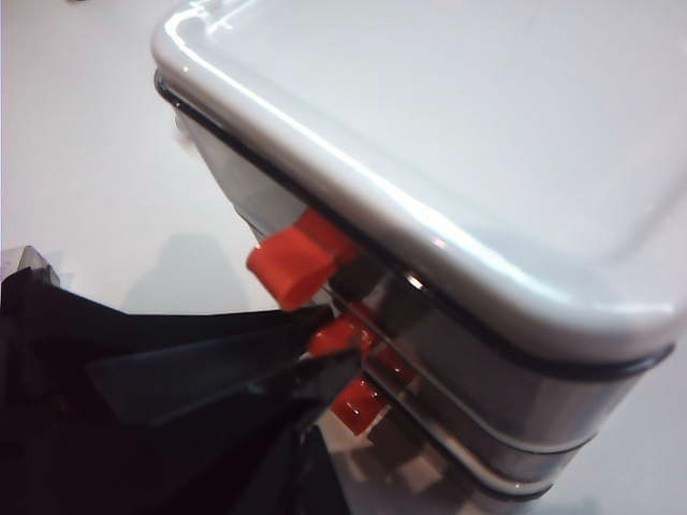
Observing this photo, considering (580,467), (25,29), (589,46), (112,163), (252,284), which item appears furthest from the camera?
(25,29)

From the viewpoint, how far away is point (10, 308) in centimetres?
12.4

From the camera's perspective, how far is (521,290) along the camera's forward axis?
0.227 ft

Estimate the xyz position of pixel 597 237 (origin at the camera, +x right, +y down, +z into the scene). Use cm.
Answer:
(3.6, -0.3, 7.1)

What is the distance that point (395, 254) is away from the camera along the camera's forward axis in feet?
0.284

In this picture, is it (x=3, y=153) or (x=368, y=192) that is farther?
(x=3, y=153)

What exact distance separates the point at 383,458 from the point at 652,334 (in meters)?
0.162

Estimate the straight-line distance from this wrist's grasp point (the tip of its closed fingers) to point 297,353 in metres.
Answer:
0.043

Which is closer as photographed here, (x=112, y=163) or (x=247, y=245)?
(x=247, y=245)

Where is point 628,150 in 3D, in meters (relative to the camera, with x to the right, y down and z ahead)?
(0.045, -0.017, 0.078)

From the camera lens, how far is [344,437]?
214mm

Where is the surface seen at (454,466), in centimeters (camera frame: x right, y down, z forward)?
(3.6, 7.2, 16.8)

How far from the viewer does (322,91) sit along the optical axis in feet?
0.325

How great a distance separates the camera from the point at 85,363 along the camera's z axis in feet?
0.398

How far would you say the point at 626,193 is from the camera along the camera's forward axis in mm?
74

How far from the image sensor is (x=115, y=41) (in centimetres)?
45.3

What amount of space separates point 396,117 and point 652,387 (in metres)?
0.182

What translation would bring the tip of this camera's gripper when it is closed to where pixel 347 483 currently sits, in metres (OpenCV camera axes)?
(0.008, 0.057, 0.107)

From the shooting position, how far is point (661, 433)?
0.195m

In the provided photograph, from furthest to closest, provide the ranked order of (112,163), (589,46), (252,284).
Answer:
(112,163), (252,284), (589,46)

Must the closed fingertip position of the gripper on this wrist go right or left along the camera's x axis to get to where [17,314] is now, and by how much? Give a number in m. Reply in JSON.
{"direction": "left", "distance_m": 0.074}

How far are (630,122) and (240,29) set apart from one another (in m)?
0.086

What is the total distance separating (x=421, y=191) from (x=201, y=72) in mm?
61

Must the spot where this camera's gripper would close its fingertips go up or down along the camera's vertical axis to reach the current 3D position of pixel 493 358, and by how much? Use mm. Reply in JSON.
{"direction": "up", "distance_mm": 20}

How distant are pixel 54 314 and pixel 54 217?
23.8 cm

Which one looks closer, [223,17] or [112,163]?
[223,17]
